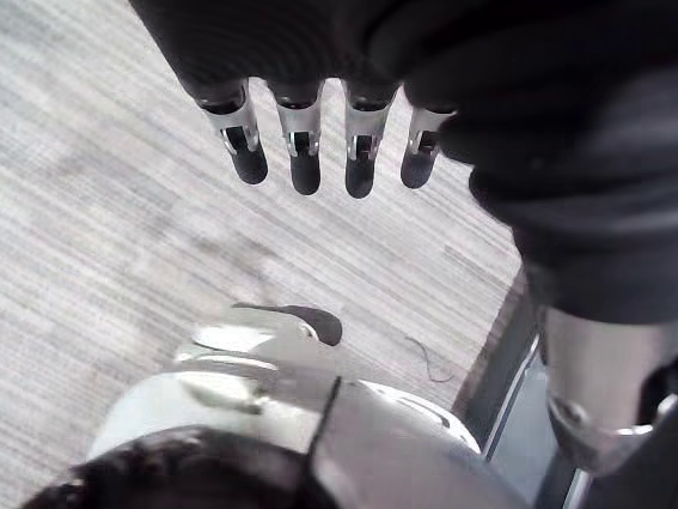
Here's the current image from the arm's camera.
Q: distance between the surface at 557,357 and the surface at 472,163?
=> 4.7 cm
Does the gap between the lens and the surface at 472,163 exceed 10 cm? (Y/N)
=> N
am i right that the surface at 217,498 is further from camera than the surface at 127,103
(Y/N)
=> N
